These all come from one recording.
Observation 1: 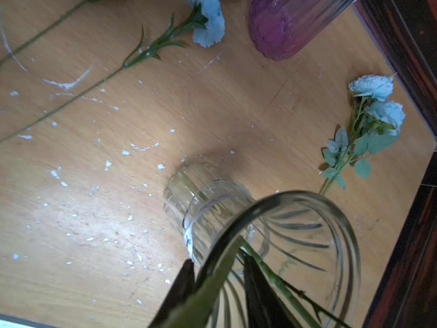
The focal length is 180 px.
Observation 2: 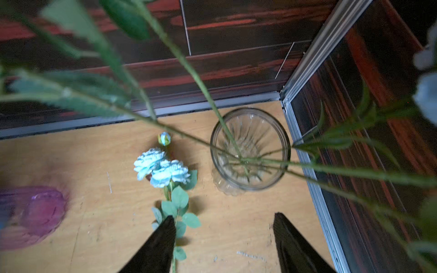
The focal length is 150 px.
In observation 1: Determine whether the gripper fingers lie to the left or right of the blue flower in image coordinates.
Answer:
left
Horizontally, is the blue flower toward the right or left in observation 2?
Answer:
left
